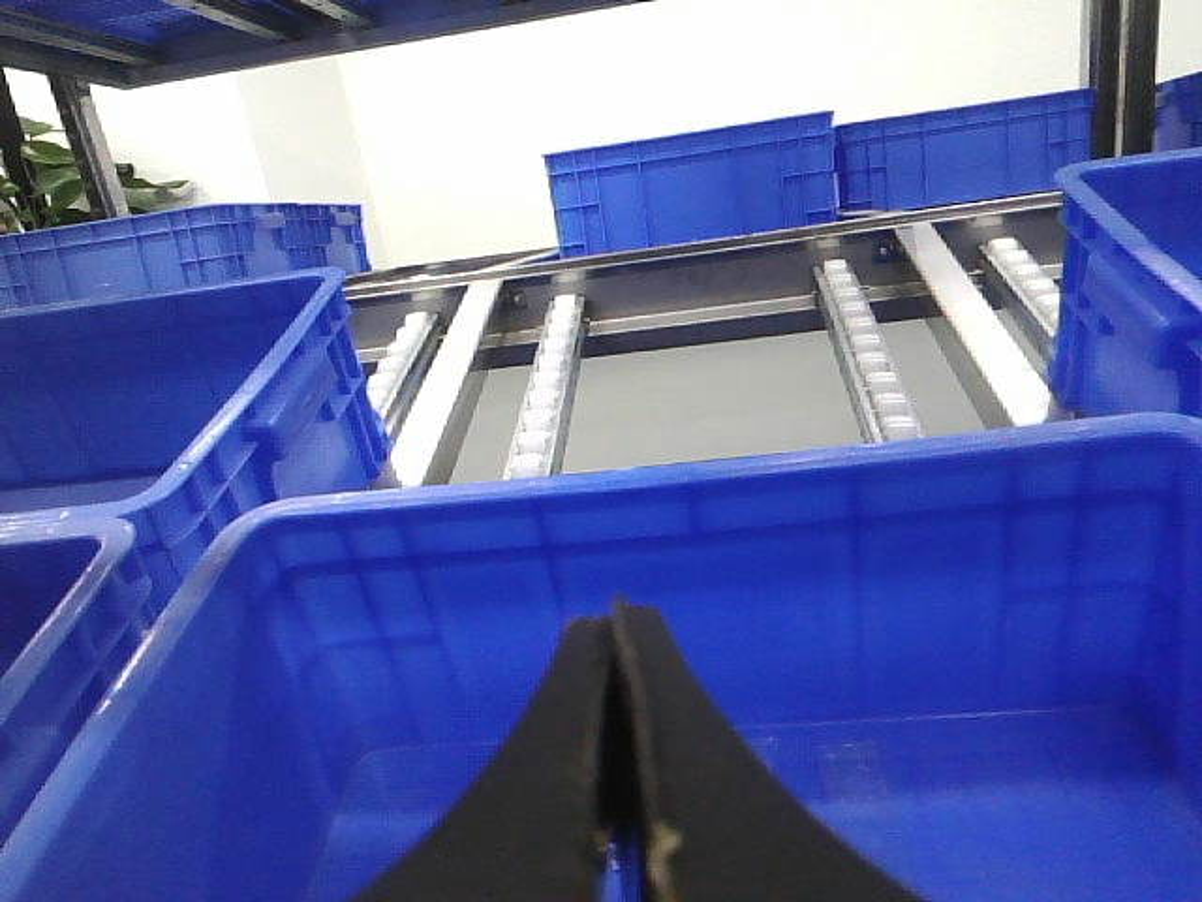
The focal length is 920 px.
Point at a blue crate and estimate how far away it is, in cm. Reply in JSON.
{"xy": [740, 179], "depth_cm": 139.5}
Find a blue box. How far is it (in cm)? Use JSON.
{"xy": [962, 155], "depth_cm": 166.1}
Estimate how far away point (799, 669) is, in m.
0.458
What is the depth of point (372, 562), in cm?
43.9
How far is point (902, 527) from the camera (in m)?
0.409
